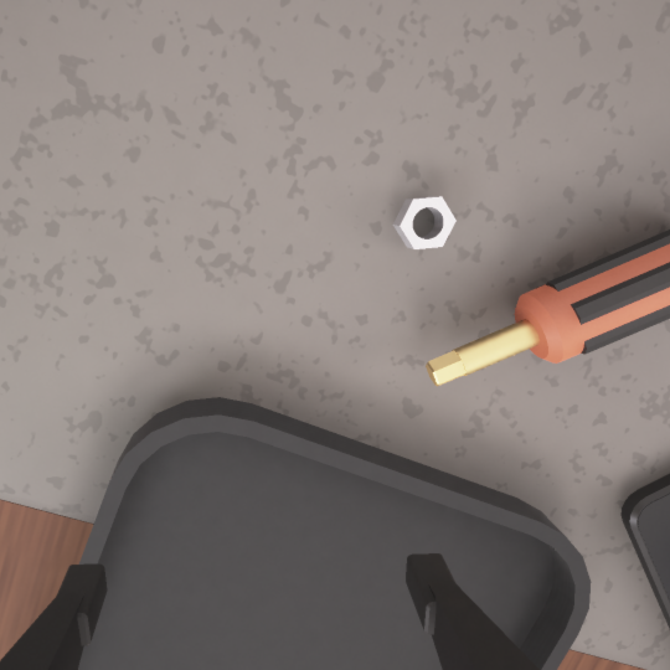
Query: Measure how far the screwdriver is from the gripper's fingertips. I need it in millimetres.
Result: Roughly 133 millimeters
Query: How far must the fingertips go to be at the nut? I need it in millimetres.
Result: Roughly 125 millimeters
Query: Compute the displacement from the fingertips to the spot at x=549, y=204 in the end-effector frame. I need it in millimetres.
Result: Right: 101 millimeters, up: 67 millimeters and forward: 98 millimeters
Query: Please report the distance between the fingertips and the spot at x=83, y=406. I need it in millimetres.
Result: Roughly 107 millimeters
